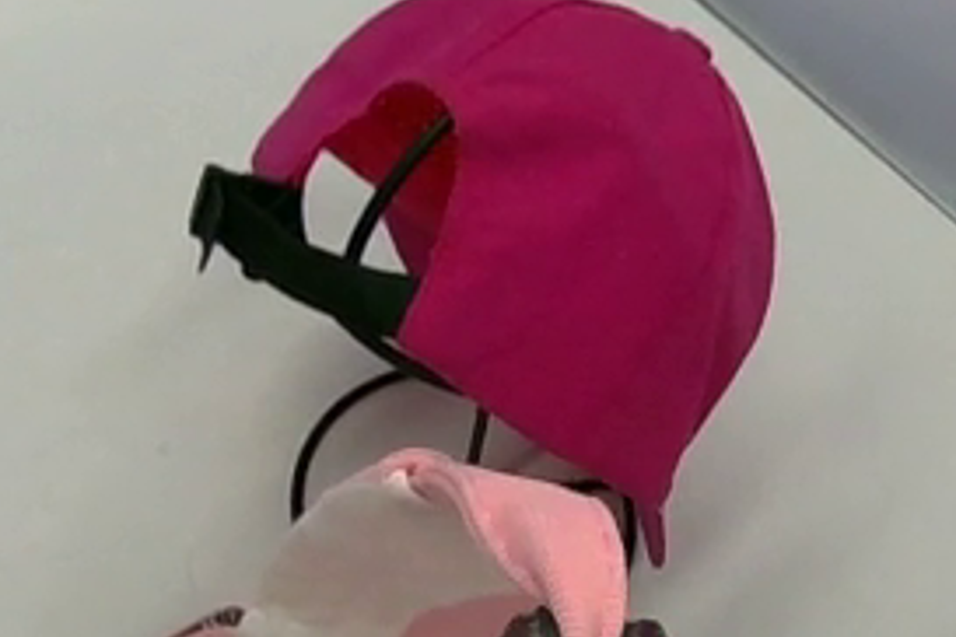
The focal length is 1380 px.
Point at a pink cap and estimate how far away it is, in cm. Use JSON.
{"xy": [583, 239], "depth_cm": 36.9}
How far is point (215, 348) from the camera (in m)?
0.583
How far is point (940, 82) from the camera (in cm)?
79.0
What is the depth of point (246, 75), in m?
0.666
